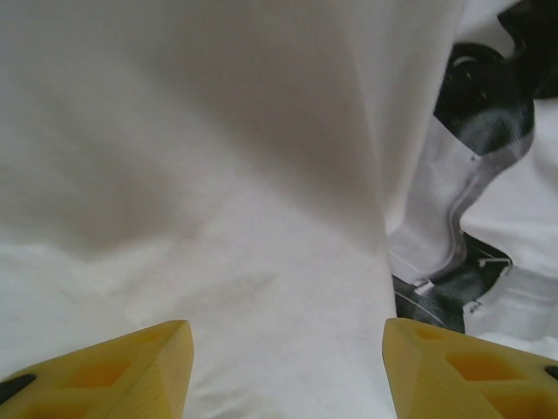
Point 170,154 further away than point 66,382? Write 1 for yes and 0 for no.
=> 1
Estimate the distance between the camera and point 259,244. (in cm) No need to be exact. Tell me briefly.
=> Looks like 13 centimeters.
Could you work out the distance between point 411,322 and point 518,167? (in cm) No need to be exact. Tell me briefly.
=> About 10 centimeters.
